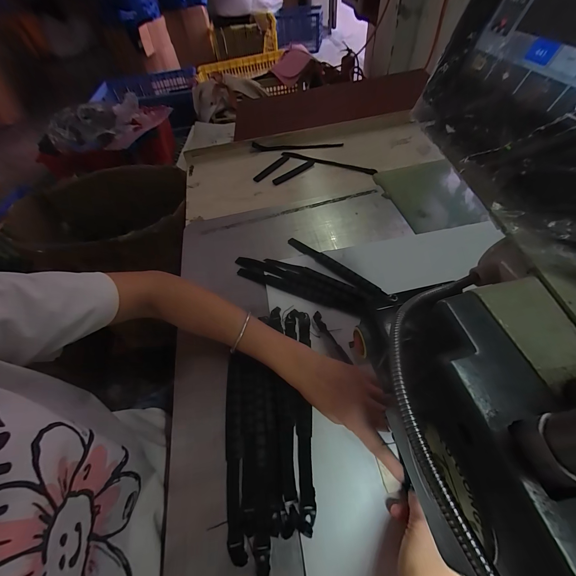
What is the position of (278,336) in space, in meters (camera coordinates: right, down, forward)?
(-0.011, 0.059, 0.321)

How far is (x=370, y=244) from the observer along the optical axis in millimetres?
462

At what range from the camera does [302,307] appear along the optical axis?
0.392 metres

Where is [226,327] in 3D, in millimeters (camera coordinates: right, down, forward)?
(-76, 49, 329)

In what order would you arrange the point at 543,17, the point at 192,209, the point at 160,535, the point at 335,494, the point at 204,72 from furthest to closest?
the point at 204,72 > the point at 192,209 > the point at 160,535 > the point at 335,494 > the point at 543,17

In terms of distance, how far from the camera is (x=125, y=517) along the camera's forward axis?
11.16 inches

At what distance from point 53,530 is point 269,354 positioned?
0.212 metres

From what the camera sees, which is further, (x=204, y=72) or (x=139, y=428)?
(x=204, y=72)

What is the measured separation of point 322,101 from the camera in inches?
39.09

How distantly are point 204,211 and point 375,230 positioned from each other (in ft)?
1.130

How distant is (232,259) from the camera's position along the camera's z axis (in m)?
0.466

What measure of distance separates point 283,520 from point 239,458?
0.231 feet

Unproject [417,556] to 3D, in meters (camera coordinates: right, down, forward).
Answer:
(0.092, 0.192, 0.191)

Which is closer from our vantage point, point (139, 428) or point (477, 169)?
point (477, 169)

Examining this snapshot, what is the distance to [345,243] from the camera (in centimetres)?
47.2

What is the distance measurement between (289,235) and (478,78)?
13.45 inches

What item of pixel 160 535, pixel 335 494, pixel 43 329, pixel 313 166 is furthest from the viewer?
pixel 313 166

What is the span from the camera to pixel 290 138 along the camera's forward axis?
26.59 inches

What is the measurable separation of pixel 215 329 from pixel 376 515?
250 millimetres

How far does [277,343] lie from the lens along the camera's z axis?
315 millimetres

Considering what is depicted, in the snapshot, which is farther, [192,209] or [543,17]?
[192,209]

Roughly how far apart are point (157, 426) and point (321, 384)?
0.943 feet

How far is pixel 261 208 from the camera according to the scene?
0.559m
